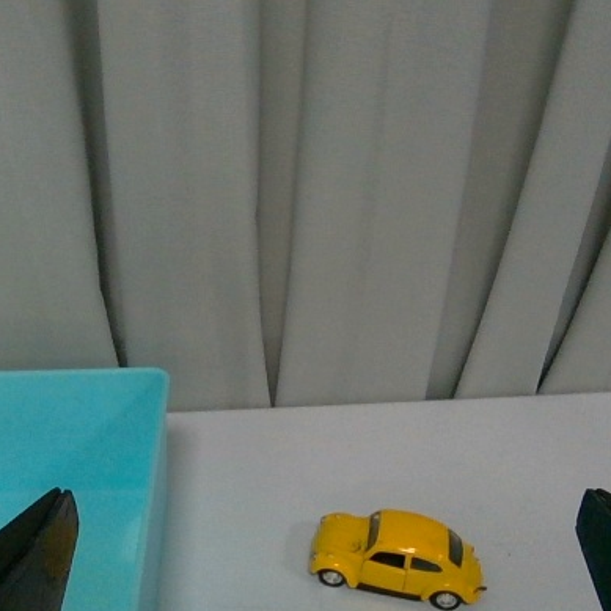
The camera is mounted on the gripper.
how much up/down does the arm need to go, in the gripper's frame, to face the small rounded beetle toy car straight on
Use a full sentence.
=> To line the gripper up with the small rounded beetle toy car in its own frame, it must move 21.7 cm down.
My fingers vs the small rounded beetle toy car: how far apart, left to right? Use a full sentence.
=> The sideways correction needed to align the end effector with the small rounded beetle toy car is 7.2 cm to the right.
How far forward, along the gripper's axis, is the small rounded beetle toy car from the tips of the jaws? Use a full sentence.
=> The along-axis distance from the fingertips to the small rounded beetle toy car works out to 18.7 cm.
